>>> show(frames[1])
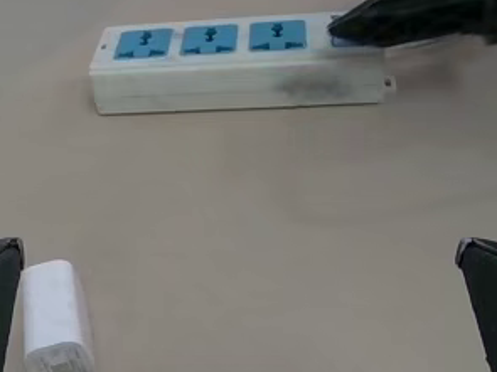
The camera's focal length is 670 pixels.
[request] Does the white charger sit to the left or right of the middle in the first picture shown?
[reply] left
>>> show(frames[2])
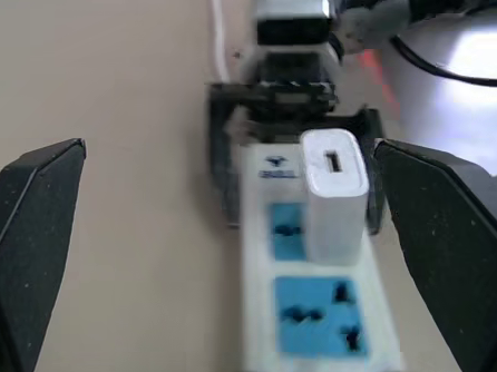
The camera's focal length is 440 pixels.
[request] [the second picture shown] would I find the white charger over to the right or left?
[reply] right
